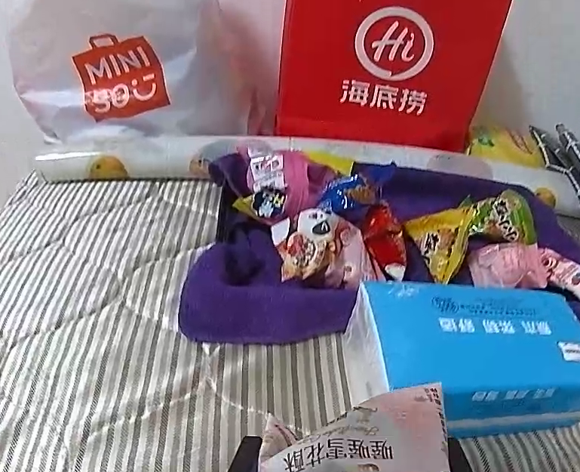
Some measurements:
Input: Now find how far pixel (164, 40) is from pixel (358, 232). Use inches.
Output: 10.5
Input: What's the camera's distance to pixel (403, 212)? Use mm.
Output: 456
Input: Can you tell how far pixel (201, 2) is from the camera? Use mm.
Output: 409
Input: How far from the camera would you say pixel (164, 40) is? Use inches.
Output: 16.2
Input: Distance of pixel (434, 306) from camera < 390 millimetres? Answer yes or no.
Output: yes
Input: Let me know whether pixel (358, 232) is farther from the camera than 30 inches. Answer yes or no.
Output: no
